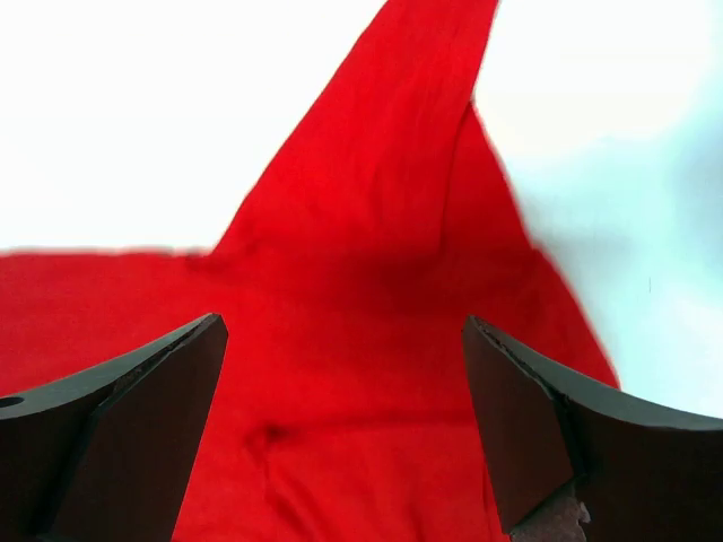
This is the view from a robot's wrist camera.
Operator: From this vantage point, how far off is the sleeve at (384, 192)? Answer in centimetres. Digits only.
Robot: 22.8
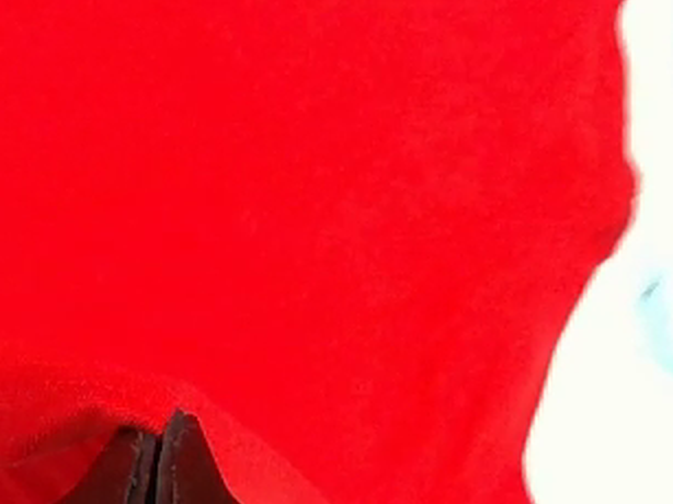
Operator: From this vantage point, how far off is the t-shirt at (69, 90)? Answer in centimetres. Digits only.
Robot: 24.2
